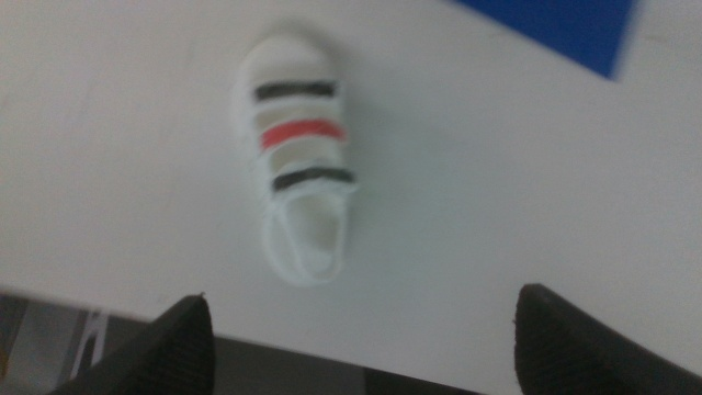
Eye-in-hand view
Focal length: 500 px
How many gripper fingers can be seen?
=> Two
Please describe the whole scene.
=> A white shoe with dark and red bands across it sits on a pale, flat surface, with part of a blue object at the top edge. Two dark gripper fingers come in from the bottom of the view, and a darker area lies past the edge of the surface. The picture is quite blurry.
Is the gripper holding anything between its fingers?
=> No, there is nothing held between the fingers.
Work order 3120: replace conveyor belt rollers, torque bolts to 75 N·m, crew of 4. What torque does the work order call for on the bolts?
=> 75 N·m
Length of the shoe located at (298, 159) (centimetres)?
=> 13.0 cm
